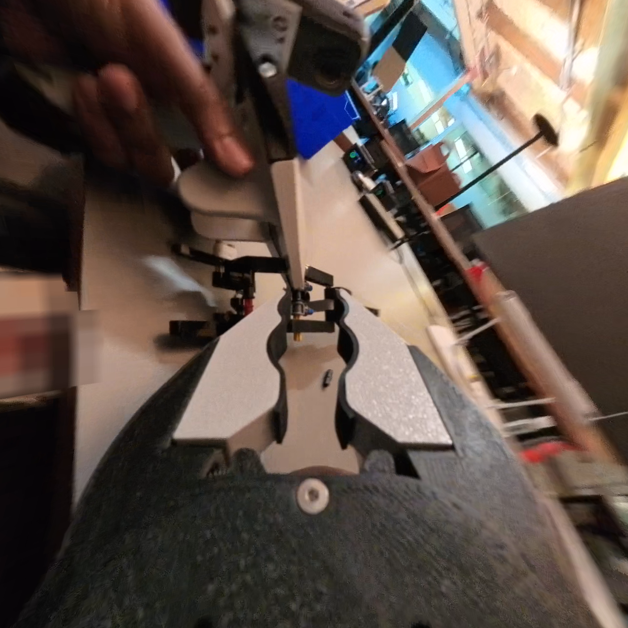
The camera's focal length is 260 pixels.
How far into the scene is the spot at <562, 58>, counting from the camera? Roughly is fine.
Somewhere near 400 cm.
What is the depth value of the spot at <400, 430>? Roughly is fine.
I'd estimate 7 cm.
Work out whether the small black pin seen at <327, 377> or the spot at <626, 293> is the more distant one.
The spot at <626, 293>.
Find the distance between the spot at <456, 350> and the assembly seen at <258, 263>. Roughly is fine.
I get 55 cm.
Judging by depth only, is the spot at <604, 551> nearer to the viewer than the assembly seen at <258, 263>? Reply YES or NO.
NO
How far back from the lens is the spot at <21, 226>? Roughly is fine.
16 cm from the camera.
